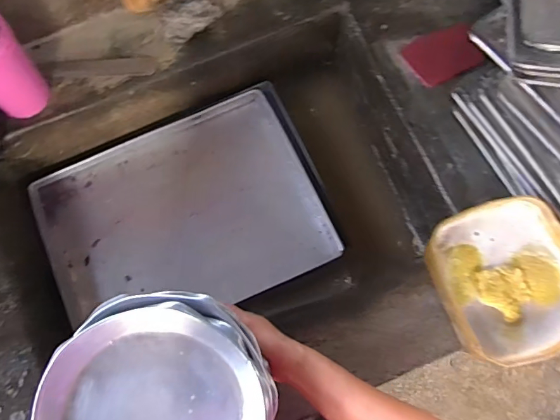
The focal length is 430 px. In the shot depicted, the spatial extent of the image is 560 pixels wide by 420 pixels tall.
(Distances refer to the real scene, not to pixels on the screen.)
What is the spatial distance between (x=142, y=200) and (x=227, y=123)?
203mm

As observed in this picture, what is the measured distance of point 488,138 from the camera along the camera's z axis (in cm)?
65.0

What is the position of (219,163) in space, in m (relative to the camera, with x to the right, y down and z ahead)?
(-0.109, -0.079, 0.782)

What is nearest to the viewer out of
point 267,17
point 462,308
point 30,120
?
point 462,308

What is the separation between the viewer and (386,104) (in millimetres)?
714

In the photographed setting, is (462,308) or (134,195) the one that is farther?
(134,195)

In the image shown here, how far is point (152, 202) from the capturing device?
76.3 centimetres

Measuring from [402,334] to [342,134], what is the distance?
403 mm

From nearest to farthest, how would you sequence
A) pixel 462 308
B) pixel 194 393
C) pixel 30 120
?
1. pixel 194 393
2. pixel 462 308
3. pixel 30 120

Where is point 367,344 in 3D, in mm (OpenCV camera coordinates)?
(122, 191, 596)

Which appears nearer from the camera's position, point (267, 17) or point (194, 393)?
point (194, 393)

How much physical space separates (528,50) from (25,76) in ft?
2.18

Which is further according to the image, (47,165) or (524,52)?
(47,165)

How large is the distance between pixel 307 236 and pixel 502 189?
0.967 ft

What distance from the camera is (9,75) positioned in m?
0.60

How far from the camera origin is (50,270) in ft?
2.20

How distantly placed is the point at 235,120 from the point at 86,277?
372 mm

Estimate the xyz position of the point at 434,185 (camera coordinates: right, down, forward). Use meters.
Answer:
(0.229, -0.032, 0.670)

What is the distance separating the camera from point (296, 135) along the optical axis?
2.544 feet

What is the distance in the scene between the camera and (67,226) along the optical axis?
0.72 meters

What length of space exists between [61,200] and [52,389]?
0.44 metres

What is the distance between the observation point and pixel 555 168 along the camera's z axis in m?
0.60

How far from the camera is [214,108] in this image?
80.9 cm
